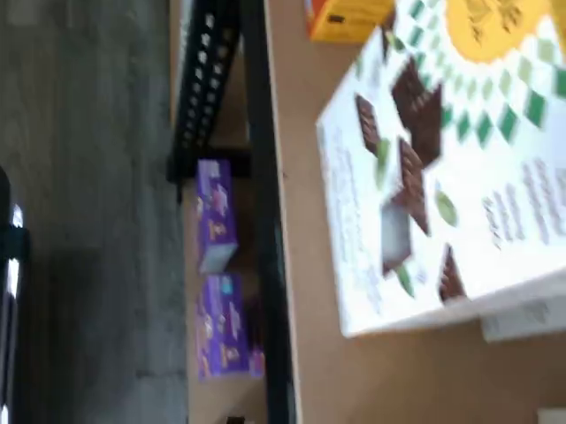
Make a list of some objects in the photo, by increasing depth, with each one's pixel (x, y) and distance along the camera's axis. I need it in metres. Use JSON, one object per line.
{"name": "white box", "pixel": [442, 146], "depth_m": 0.207}
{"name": "white box", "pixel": [542, 316], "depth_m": 0.288}
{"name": "black metal shelf frame", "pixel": [215, 26], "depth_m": 0.626}
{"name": "purple box", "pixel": [221, 337], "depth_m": 0.737}
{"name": "purple box", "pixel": [217, 234], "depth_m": 0.779}

